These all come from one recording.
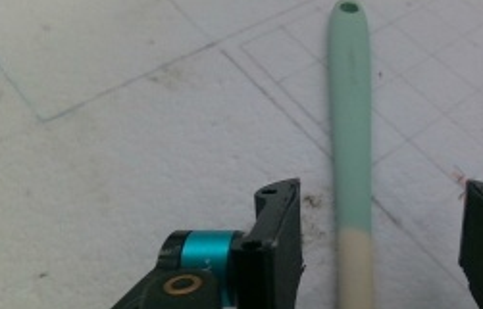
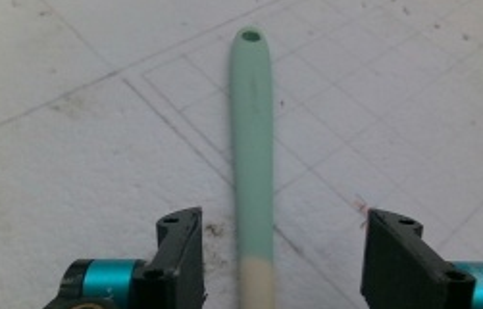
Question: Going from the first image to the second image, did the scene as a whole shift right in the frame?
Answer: no

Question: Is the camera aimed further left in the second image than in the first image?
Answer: no

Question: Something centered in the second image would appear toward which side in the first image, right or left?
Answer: right

